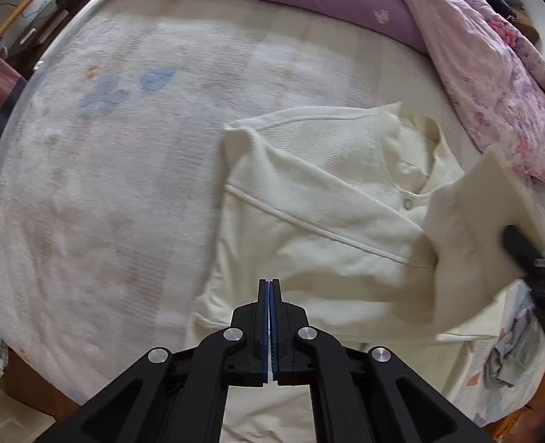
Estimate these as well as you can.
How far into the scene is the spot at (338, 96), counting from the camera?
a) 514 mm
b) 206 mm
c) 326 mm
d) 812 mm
c) 326 mm
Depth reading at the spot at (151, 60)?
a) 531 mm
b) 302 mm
b) 302 mm
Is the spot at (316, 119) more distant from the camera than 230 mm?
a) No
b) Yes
b) Yes
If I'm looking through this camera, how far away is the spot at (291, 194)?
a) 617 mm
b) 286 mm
b) 286 mm
